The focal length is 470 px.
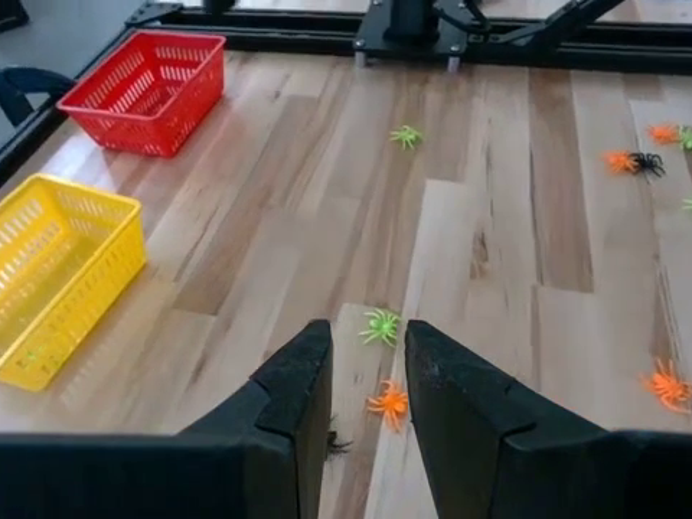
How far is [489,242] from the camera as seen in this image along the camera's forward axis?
1.234 ft

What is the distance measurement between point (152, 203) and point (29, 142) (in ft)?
0.597

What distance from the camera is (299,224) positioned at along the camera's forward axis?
399 mm

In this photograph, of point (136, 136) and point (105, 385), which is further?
point (136, 136)

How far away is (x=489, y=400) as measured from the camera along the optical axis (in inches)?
2.72

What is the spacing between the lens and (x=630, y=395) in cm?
29.3

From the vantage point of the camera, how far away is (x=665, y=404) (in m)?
0.289

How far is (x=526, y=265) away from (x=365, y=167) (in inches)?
6.69

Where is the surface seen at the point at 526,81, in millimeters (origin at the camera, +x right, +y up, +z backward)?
(197, 195, -517)

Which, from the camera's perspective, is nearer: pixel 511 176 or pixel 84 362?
pixel 84 362

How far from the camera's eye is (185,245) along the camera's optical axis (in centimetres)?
39.0

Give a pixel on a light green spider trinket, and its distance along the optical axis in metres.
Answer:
[381, 327], 0.331 metres

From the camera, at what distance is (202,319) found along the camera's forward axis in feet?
1.125

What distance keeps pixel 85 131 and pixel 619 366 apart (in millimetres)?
500

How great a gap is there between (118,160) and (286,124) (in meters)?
0.174

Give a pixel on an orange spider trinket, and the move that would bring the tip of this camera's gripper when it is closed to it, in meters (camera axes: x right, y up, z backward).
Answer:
(388, 401), offset (0.020, -0.070, -0.187)

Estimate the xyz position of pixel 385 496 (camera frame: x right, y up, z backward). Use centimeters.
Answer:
(2.2, -13.4, -26.3)

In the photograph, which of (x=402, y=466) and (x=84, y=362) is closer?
(x=402, y=466)

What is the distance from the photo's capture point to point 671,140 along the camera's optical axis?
44.2cm
